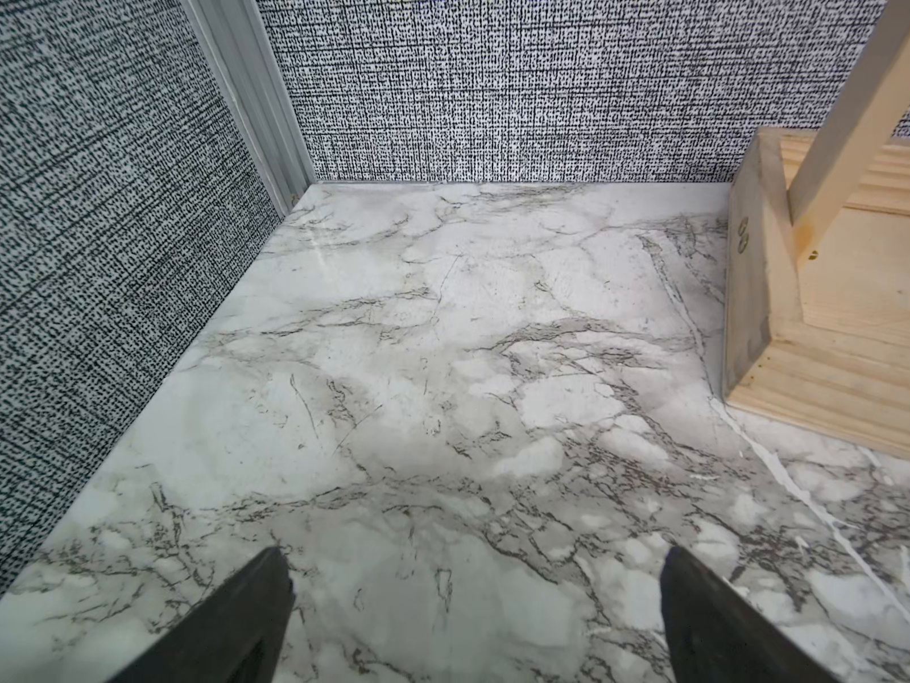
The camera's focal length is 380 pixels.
[request] how much further does the gripper need to advance to be level with the wooden rack seen at x=861, y=349
I need it in millimeters.
[reply] about 88 millimetres
[request] How far should the hand move laterally to line up with the wooden rack seen at x=861, y=349? I need it in millimeters.
[reply] 175 millimetres to the right
[request] How much higher or lower than the tool line is the wooden rack seen at x=861, y=349, as seen by the wrist camera? I need it in millimeters.
[reply] 11 millimetres up
